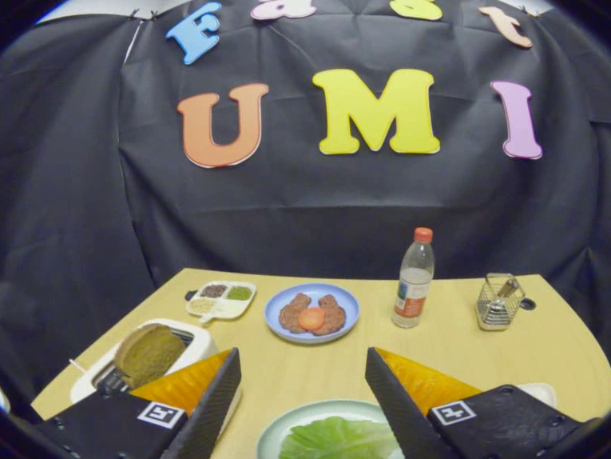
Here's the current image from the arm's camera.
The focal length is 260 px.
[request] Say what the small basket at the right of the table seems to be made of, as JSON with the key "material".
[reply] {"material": "metal wire"}
[request] What's the range from the camera to the light wooden tabletop located at x=450, y=346 in cm?
[reply] 38.7
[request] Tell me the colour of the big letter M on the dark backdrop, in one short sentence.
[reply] The big letter M is yellow.
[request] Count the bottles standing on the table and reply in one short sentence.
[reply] There is one bottle on the table.
